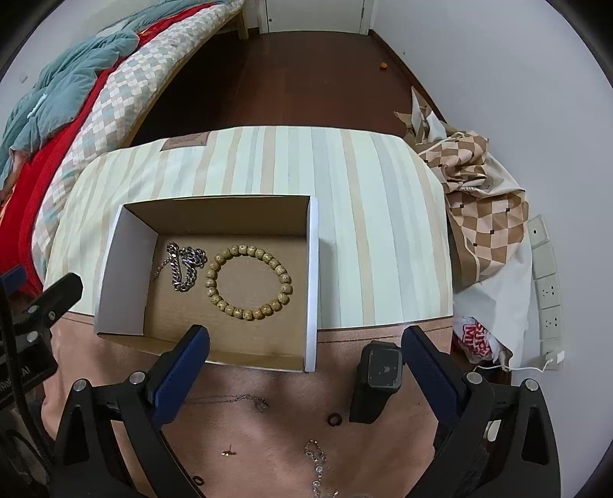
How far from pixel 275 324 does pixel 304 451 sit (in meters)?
0.131

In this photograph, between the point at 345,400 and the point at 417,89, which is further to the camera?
the point at 417,89

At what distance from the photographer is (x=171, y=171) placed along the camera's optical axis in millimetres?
257

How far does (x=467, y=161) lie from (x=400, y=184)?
40.1 cm

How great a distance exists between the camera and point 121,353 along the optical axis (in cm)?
19.1

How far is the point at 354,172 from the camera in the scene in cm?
25.4

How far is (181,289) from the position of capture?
0.213 meters

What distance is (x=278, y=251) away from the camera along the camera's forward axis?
8.88 inches

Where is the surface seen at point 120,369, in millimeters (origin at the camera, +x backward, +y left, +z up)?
(-186, 209, -124)

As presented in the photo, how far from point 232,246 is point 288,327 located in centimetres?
9.6

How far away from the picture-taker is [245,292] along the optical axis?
21.4cm

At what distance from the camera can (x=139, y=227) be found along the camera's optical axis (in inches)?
7.62

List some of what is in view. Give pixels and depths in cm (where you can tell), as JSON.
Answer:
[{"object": "crystal chain", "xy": [316, 464]}, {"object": "black smartwatch", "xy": [377, 377], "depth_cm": 15.0}, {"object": "thin necklace", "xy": [260, 403]}, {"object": "earring", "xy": [229, 453], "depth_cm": 16.5}, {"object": "wooden bead bracelet", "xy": [249, 282]}, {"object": "open cardboard box", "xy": [119, 245], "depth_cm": 16.5}]

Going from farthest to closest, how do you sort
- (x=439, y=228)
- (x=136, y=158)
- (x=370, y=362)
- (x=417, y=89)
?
(x=417, y=89)
(x=136, y=158)
(x=439, y=228)
(x=370, y=362)

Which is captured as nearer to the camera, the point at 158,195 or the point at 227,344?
the point at 227,344

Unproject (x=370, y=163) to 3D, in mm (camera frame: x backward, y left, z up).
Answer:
(-256, -77, 115)

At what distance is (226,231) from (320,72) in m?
1.327

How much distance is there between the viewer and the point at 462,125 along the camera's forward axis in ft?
2.322
